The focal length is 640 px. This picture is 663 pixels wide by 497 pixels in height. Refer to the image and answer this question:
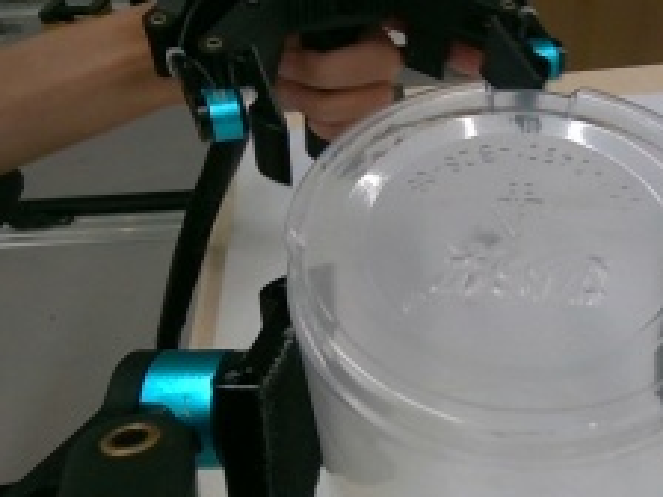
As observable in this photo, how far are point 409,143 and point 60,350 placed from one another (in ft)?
4.105

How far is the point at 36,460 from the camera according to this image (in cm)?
105.7

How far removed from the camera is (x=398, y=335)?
74mm

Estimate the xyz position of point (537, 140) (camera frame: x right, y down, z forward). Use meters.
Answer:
(0.030, -0.016, 0.090)

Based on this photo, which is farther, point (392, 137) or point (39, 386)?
point (39, 386)

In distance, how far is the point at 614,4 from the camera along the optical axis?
1779mm

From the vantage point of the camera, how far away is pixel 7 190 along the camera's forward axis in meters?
0.439

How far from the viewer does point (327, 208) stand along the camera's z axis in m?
0.089

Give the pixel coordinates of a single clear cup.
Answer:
[516, 374]

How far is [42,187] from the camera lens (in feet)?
5.420

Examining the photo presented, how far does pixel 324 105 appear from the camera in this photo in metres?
0.285

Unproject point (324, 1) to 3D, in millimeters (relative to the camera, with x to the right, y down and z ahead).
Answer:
(-2, -91, 245)

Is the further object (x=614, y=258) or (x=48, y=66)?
(x=48, y=66)

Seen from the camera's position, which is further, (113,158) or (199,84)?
(113,158)

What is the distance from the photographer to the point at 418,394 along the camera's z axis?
0.225ft

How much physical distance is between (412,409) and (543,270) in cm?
2.4

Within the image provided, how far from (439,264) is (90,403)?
3.774 feet

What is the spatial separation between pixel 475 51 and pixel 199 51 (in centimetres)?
10.5
